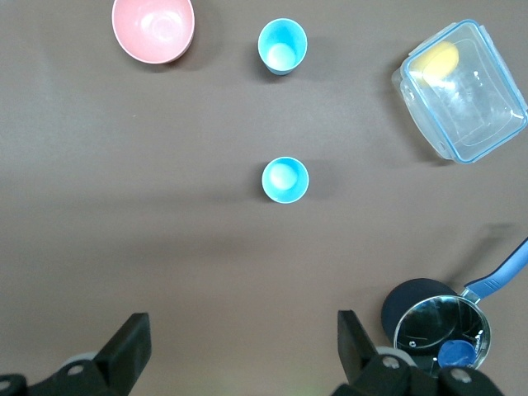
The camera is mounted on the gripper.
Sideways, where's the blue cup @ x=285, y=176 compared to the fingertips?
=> Approximately 5.0 cm to the right.
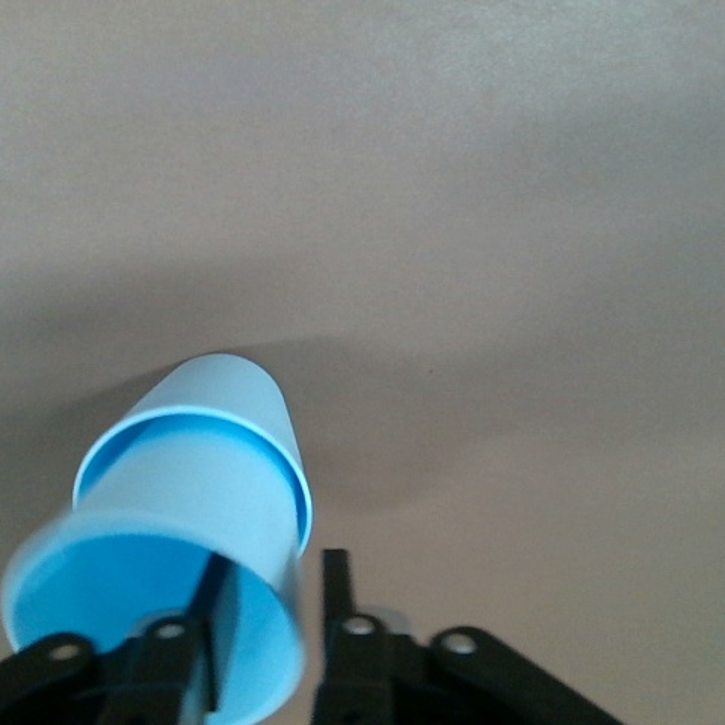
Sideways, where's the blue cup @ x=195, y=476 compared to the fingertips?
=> Approximately 2.1 cm to the left.
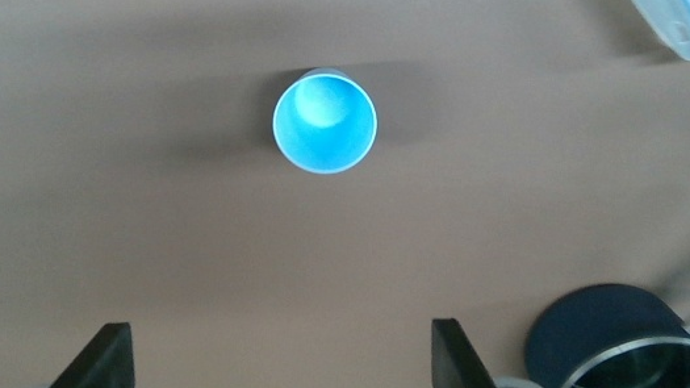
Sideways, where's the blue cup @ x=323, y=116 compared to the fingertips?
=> Approximately 1.9 cm to the right.
